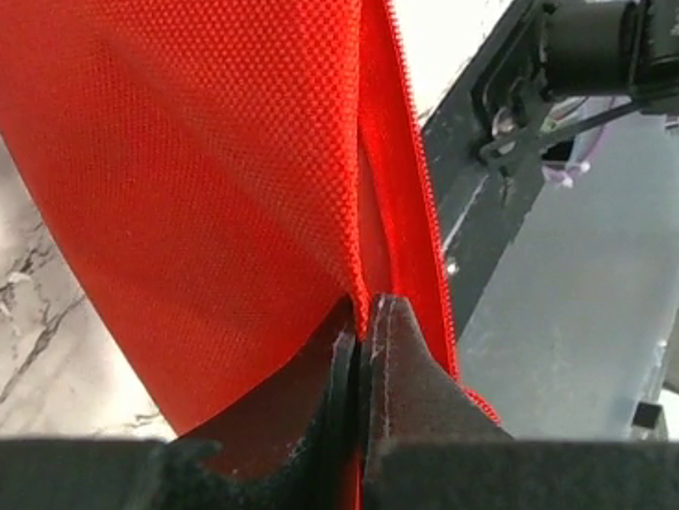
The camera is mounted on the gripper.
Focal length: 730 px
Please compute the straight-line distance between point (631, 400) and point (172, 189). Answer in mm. My estimate is 741 mm.
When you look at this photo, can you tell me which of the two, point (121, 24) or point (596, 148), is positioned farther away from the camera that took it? The farther one is point (596, 148).
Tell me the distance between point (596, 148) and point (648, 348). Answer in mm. Close to 325 mm.
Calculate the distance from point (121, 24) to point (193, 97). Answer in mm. approx 19 mm
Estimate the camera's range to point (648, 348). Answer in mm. Somewhere near 805 mm.
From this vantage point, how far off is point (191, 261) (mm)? About 154 mm.
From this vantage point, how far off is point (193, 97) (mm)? Estimated at 123 mm.
